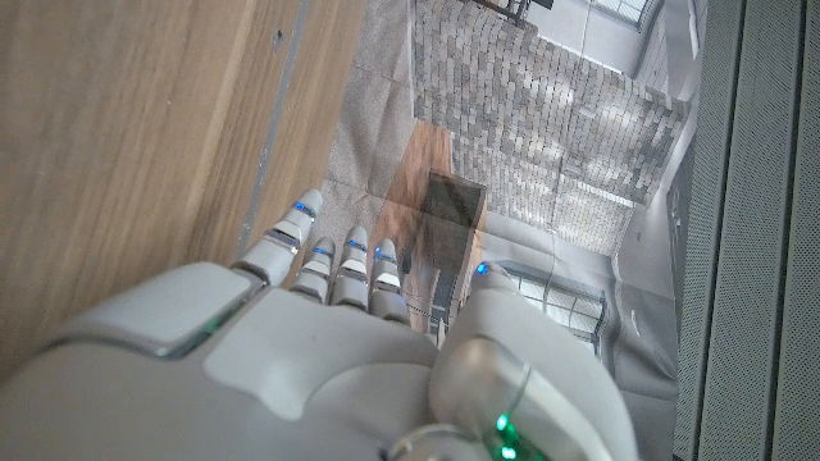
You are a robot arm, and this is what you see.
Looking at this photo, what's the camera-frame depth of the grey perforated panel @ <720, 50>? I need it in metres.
Approximately 1.256 m.
